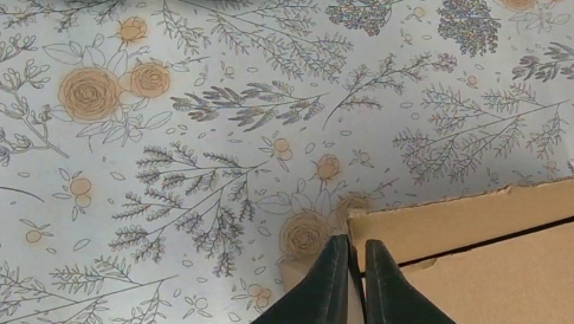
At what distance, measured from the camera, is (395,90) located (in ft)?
1.324

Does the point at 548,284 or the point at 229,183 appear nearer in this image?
the point at 548,284

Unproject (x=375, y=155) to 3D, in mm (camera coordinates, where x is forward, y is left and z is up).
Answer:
(391, -70, 5)

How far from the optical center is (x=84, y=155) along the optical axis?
0.372 m

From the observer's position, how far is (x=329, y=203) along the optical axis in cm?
38.0

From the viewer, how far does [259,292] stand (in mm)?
364

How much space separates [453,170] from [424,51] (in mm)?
102

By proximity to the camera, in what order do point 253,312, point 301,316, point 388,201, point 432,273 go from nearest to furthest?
point 301,316 < point 432,273 < point 253,312 < point 388,201

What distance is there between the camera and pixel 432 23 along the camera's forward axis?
16.47 inches

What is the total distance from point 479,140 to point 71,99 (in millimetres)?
307

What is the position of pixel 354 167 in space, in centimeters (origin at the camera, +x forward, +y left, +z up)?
(38.8, -5.3, -0.4)

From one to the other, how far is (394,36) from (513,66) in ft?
0.355

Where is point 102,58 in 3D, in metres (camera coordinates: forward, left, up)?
(0.387, 0.128, 0.073)

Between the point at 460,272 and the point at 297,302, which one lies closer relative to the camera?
the point at 297,302

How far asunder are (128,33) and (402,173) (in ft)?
0.744

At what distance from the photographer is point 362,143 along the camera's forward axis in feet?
1.286

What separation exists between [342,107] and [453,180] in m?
0.106

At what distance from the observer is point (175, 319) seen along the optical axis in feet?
1.167

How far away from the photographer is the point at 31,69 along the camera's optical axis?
381 millimetres

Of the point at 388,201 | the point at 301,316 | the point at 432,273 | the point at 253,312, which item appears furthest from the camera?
the point at 388,201

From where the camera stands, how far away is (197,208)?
1.219ft

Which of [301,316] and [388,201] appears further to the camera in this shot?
[388,201]

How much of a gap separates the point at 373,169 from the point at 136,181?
170 mm
